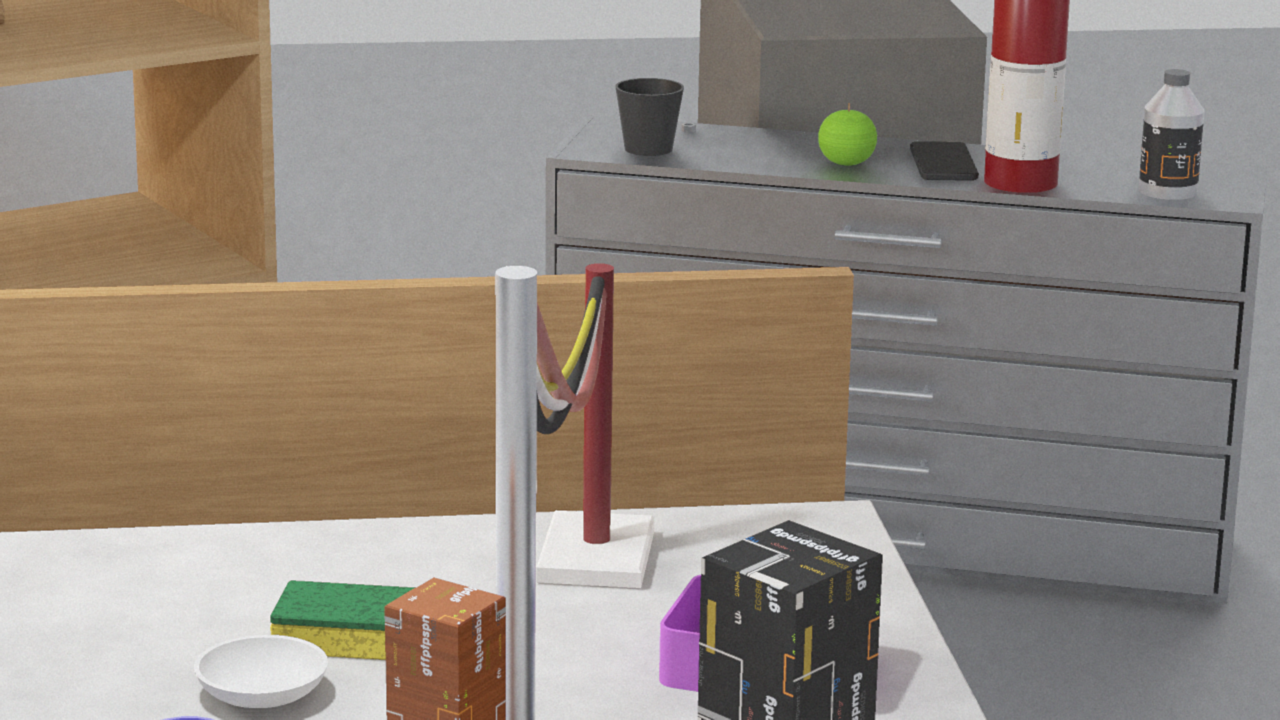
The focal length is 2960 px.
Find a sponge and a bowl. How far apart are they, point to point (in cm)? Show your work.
Sponge: at (336, 616), depth ≈ 186.8 cm
Bowl: at (260, 670), depth ≈ 184.4 cm
Gap across the image ≈ 5.5 cm
Depth gap = 186.8 - 184.4 = 2.4 cm
Distance = √(gap across the image² + depth gap²) = √(5.5² + 2.4²) = 6.0 cm
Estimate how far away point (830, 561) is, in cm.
153.9
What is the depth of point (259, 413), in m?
2.195
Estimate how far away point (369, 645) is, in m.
1.866
